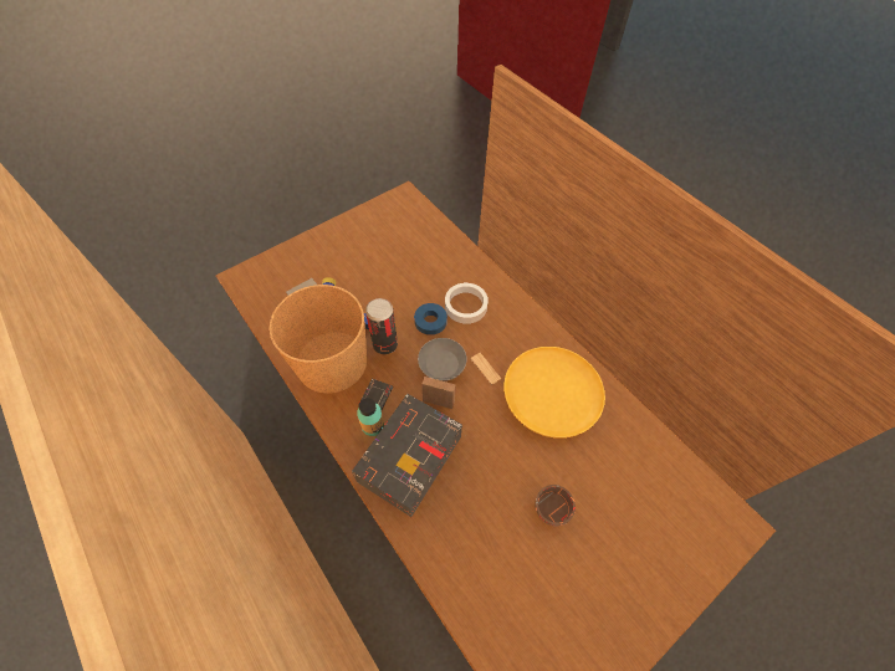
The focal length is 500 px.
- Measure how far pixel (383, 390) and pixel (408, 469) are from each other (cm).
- 19.5 centimetres
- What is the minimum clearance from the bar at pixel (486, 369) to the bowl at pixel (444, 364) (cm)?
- 1.9 centimetres
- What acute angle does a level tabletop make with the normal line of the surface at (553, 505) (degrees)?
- 90°
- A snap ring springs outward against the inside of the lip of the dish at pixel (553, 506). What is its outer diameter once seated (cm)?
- 6.1 centimetres
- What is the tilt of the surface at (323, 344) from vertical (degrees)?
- 90°
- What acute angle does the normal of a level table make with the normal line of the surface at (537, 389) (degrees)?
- 0°
